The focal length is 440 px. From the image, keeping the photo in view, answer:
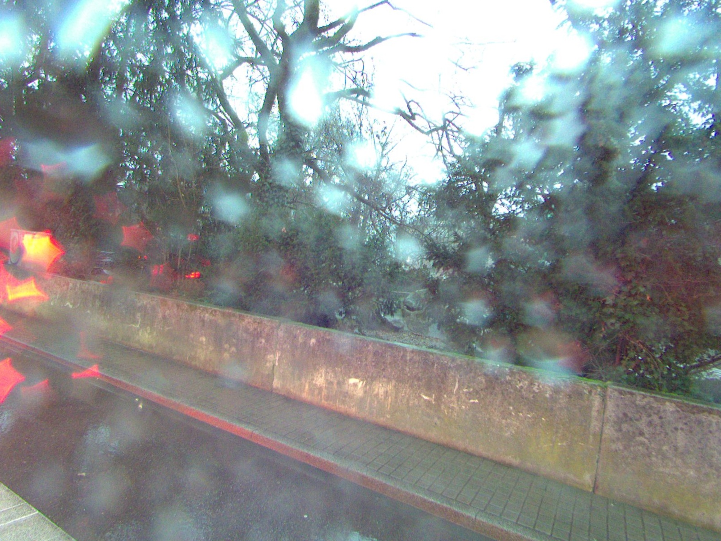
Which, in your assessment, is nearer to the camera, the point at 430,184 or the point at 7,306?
the point at 430,184

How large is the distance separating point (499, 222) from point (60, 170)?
27.6ft

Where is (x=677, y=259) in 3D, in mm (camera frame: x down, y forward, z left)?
(-115, 5325, -3709)

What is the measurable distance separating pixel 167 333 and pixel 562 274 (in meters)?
5.20

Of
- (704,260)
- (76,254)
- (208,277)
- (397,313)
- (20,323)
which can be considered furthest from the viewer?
(76,254)

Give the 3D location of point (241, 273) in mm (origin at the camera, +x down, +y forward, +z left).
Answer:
(47, 6652, 1796)

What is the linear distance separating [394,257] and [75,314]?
17.3 feet

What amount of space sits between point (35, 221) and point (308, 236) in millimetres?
10592

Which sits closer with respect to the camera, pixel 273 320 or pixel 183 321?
pixel 183 321

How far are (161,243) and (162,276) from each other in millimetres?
842

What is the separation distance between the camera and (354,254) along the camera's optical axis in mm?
6041

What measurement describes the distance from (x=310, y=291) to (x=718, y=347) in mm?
4735

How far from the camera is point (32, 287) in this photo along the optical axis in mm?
7896

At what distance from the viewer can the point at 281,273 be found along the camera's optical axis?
631 centimetres

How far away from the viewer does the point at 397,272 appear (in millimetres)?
6341

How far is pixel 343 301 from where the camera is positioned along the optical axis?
5988 mm

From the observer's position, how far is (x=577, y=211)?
5.56 meters

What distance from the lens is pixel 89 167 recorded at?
325 inches

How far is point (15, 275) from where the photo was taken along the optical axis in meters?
8.30

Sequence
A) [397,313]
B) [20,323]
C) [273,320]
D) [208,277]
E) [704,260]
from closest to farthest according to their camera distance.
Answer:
[704,260], [273,320], [397,313], [208,277], [20,323]

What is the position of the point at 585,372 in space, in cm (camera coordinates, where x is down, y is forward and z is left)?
(116, 530, -265)

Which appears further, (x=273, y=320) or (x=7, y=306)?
(x=7, y=306)

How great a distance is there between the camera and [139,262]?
8430 millimetres
